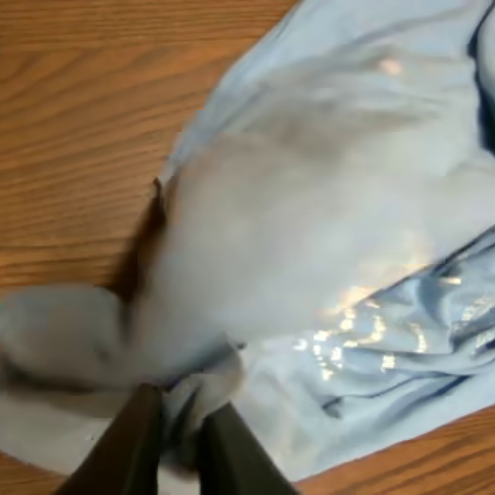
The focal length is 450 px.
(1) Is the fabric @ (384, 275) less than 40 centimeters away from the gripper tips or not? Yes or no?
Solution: Yes.
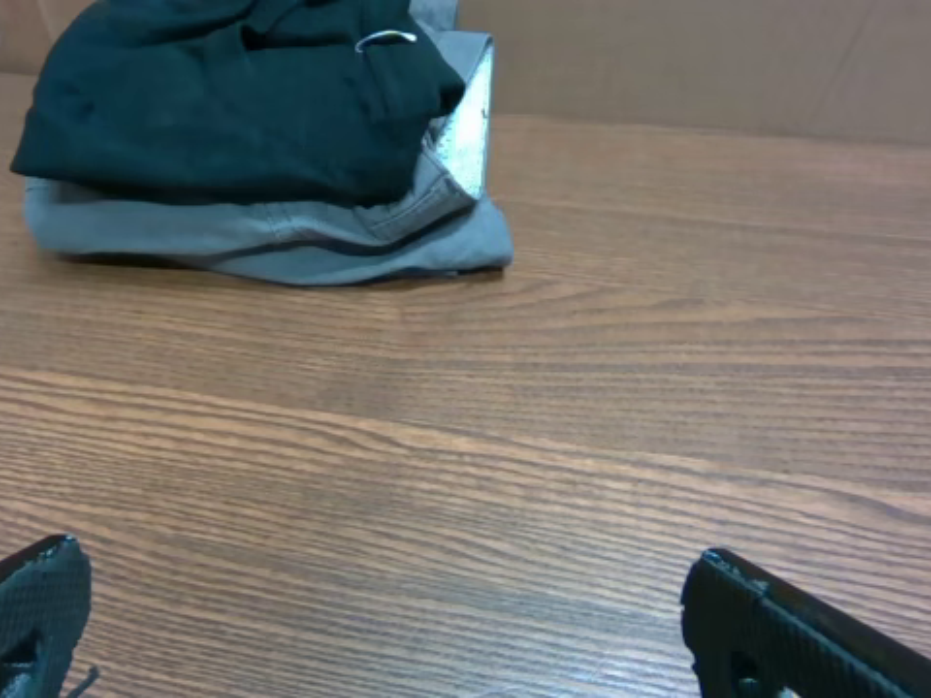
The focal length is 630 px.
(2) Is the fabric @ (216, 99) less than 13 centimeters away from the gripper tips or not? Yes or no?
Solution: No.
